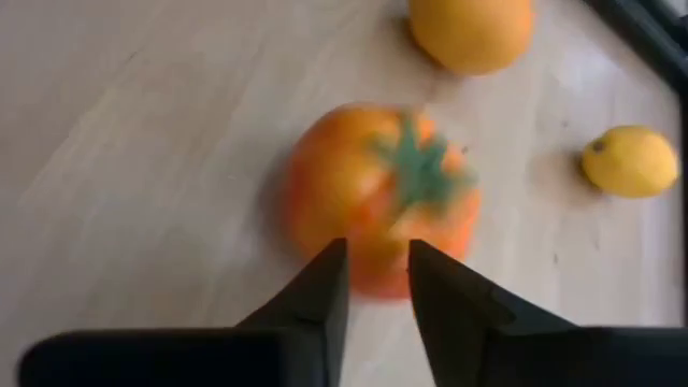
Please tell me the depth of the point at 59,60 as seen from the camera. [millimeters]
It's 135 millimeters away.

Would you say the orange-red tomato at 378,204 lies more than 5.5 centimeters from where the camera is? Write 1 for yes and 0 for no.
1

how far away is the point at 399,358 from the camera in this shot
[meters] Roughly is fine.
0.17 meters.

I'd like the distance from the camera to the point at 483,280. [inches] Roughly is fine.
3 inches or so.

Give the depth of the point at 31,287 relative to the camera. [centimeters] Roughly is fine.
Looks like 12 centimeters.

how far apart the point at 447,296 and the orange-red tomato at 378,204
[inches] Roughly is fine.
Approximately 2 inches.

